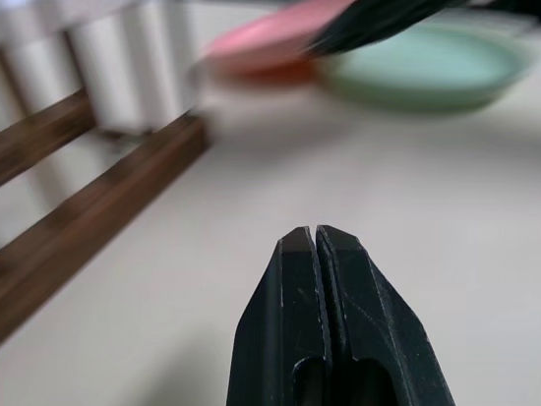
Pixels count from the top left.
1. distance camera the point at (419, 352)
6.1 cm
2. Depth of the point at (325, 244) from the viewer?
8.2 cm
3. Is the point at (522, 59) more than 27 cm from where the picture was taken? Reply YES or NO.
YES
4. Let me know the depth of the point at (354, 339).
6.0 cm
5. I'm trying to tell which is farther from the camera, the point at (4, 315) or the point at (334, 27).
the point at (334, 27)
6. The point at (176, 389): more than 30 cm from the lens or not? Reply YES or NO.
NO
